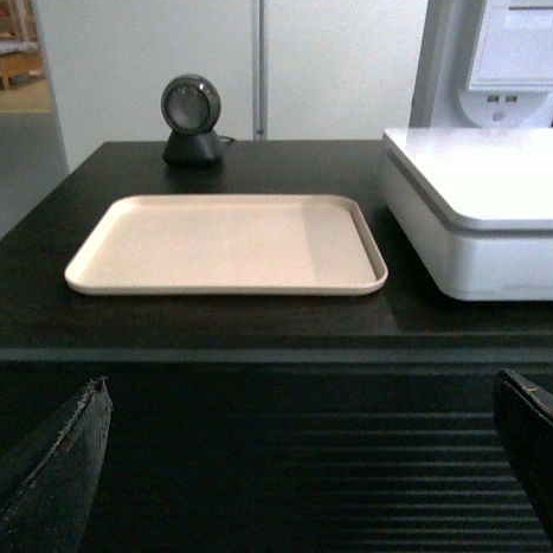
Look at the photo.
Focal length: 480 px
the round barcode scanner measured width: 3 in
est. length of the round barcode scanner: 5 in
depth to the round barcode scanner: 28 in
